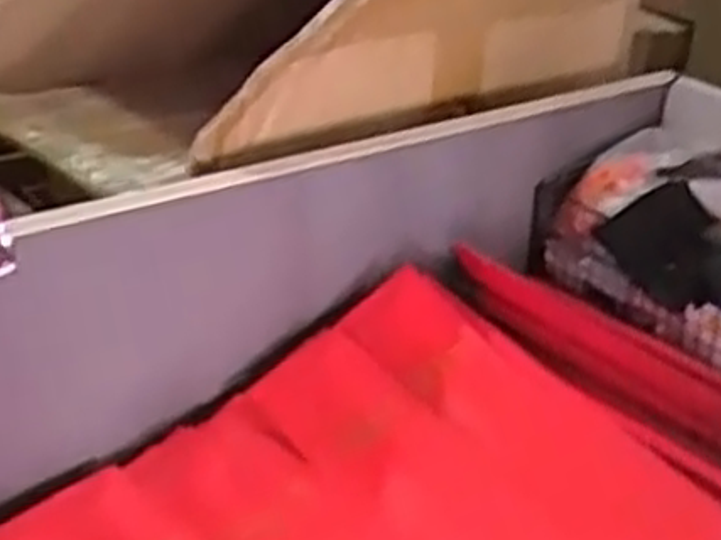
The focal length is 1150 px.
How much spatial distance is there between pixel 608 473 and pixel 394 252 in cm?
23.7

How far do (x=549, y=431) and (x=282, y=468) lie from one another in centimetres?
16.0

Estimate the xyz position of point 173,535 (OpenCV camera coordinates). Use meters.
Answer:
(-0.103, 0.146, 0.642)

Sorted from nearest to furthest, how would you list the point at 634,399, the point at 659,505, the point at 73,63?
the point at 659,505
the point at 634,399
the point at 73,63

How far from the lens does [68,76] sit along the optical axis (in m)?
1.115

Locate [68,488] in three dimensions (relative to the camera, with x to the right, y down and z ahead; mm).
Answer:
(-171, 128, 689)

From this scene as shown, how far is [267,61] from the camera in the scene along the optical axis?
75.7 centimetres

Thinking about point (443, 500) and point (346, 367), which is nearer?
point (443, 500)

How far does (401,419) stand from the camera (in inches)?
28.00

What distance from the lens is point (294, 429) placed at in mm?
717

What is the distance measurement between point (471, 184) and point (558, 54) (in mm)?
204

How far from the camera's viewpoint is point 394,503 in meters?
0.658

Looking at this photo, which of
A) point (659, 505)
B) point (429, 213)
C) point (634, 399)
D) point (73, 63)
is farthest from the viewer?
point (73, 63)

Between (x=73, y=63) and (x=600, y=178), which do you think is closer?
(x=600, y=178)

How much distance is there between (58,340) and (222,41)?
21.97 inches

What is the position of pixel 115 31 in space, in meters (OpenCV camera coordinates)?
(-0.233, -0.228, 1.109)

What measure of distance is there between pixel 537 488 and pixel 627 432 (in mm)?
68

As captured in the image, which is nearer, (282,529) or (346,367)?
(282,529)

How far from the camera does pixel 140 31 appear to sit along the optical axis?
112.2 centimetres

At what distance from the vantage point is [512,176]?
2.850 feet

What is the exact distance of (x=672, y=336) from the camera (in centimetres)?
82.8

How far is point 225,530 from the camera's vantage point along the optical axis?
2.114ft

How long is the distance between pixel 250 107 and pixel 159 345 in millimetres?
168
